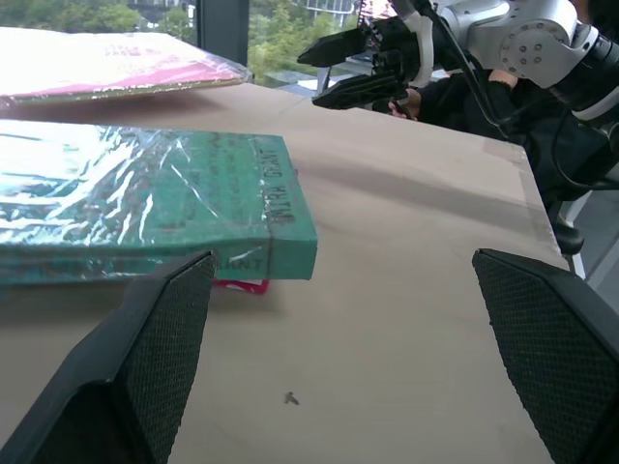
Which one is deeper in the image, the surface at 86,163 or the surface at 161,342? The surface at 86,163.
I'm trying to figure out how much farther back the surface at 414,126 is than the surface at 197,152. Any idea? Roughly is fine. 339mm.
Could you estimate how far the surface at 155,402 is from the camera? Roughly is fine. 66mm.
